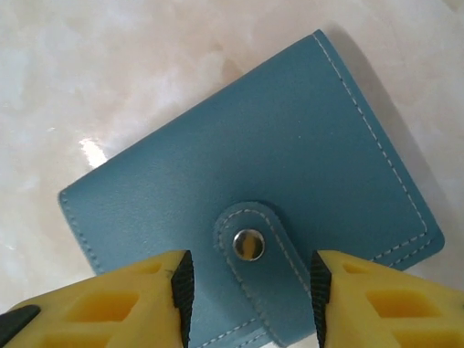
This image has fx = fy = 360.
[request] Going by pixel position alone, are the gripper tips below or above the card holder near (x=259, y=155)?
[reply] Below
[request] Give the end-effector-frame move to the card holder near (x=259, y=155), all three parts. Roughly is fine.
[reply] Right: 0 inches, up: 1 inch, forward: 1 inch
